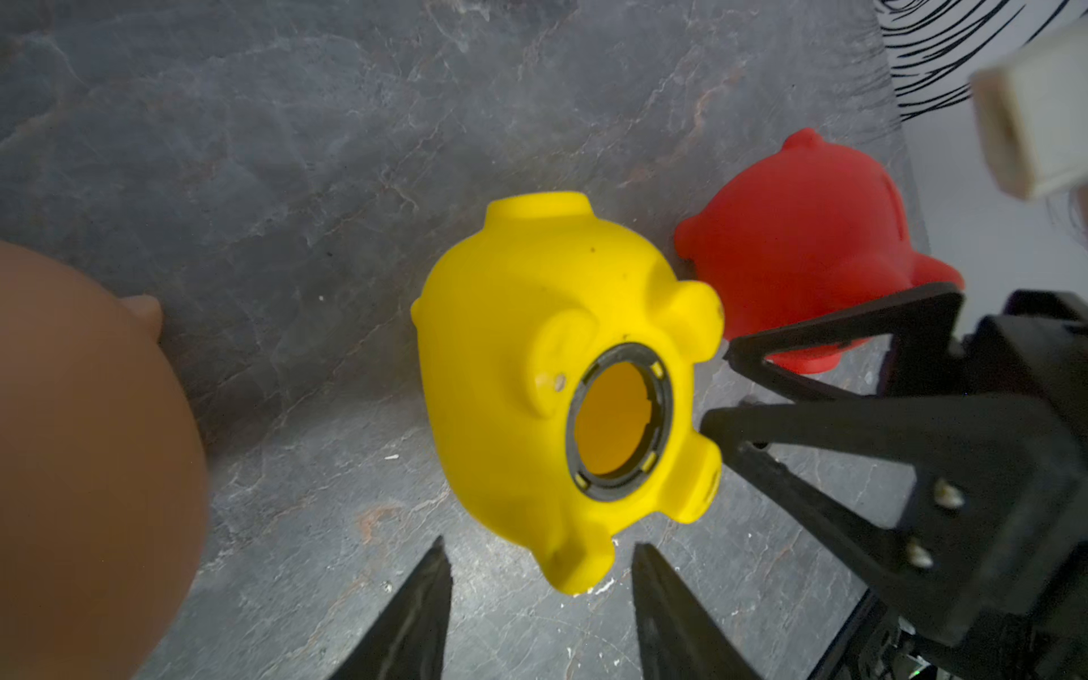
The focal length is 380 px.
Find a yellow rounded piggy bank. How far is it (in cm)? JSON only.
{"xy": [564, 329], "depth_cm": 9.7}
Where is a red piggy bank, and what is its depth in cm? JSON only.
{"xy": [799, 239], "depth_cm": 19.0}
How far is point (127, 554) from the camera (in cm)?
7.8
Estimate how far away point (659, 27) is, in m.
0.266
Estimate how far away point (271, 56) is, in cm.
16.0
